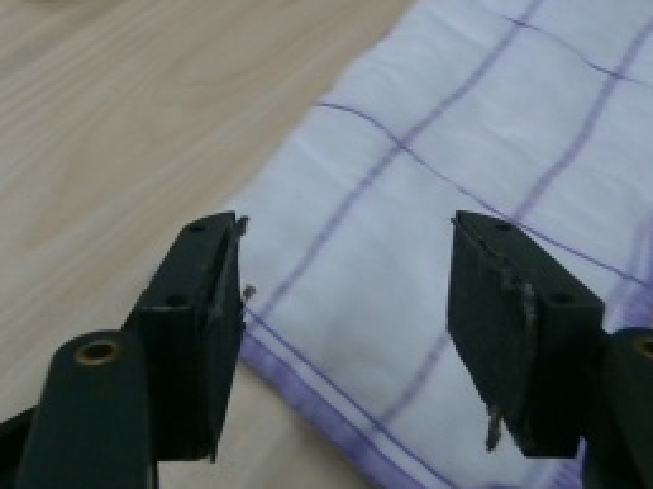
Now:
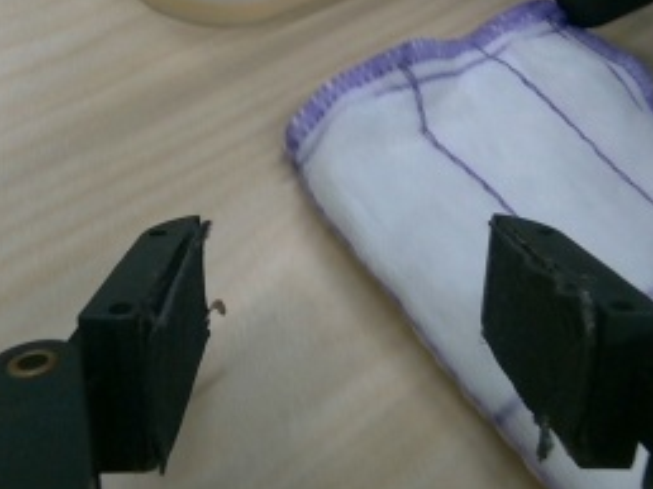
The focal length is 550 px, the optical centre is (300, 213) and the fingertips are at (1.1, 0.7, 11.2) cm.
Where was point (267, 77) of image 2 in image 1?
[107, 18]
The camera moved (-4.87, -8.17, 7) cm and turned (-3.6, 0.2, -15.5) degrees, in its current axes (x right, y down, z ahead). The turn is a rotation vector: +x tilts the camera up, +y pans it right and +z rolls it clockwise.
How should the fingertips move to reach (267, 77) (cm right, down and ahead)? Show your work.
Same point in image 1: (107, 18)
Lens distortion: small
Corrected for the turn = (107, 18) rotated by (3.6, -0.2, 15.5) degrees = (165, -68)
Disparity in y = -68 - 77 = -145 px
Pixels from centre = -68 - 213 = -281 px
Depth = (focal length * move down - pixels from centre * move ahead) / disparity = (550 * (-8.17) - (-281) * 7) / (-145) = (-4493.5 - (-1967)) / (-145) = -2526.5 / (-145) = 17.4 cm
Right of the camera = (x - centre x) * depth / focal length = (267 - 300) * 17.4 / 550 = -1.0 cm
Down from the camera = (y - centre y) * depth / focal length = (77 - 213) * 17.4 / 550 = -4.3 cm
Offset = (right, down, depth) - fingertips = (-1.0, -4.3, 17.4) - (1.1, 0.7, 11.2) = (-2.1, -5.0, 6.2) cm
Between the fingers? no
